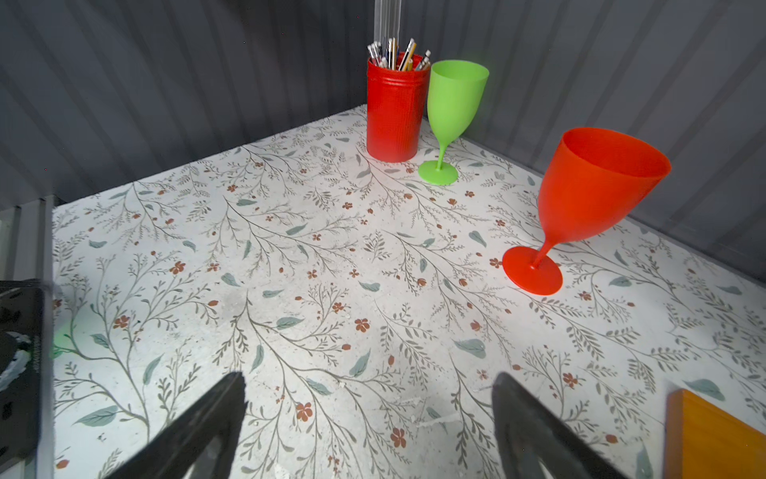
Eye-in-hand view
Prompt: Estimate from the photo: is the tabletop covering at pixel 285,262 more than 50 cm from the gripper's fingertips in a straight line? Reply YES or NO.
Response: NO

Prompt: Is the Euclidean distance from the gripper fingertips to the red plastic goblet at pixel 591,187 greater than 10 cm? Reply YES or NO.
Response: YES

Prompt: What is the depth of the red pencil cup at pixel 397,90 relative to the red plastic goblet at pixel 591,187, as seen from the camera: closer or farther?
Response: farther

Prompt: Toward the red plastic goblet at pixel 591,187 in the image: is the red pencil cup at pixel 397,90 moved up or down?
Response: down

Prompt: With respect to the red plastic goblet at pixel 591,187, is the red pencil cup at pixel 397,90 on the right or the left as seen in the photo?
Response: left

